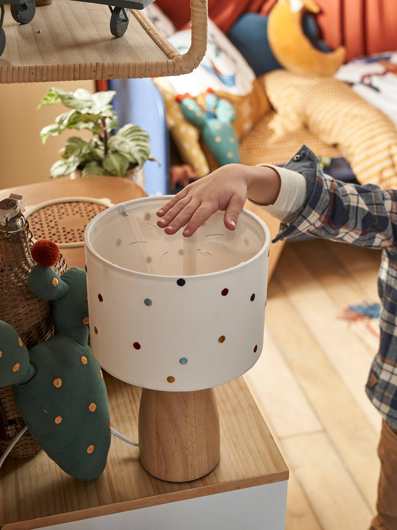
From the image, estimate how long the table lamp really is. Spell it out. -> One foot.
Which one is closer up, the potted plant or the table lamp? -> The table lamp.
